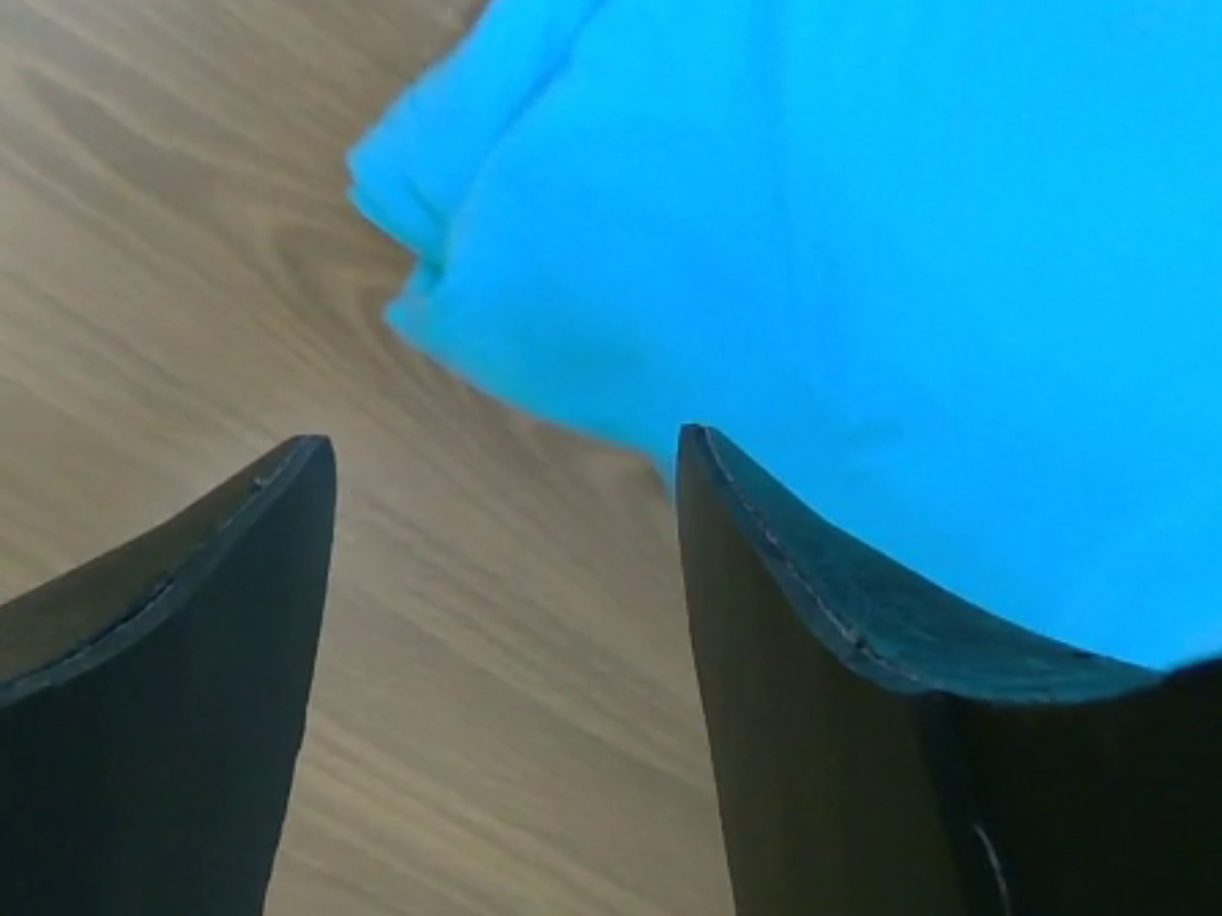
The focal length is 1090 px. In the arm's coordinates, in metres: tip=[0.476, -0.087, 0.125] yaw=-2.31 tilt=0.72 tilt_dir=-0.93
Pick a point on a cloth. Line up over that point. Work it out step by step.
Cloth: at (939, 138)
Where the gripper would land: (458, 356)
Error right in the image ≈ 0.107 m
Error up in the image ≈ 0.042 m
Image right, in the arm's axes = (cos(yaw), sin(yaw)) = (cos(-2.31), sin(-2.31)) = (-0.674, -0.739)
Image up, in the arm's axes = (-sin(yaw), cos(yaw)) = (0.739, -0.674)
Move = error right × image right + error up × image up = 0.107 × (-0.674, -0.739) + 0.042 × (0.739, -0.674) = (-0.041, -0.107) m
Target = tip + move = (0.476, -0.087) + (-0.041, -0.107) = (0.435, -0.194) m
Length of the move = √((-0.041)² + (-0.107)²) = 0.115 m
Lined up before the move (within 0.02 m)? 0.115 ≥ 0.02, so no
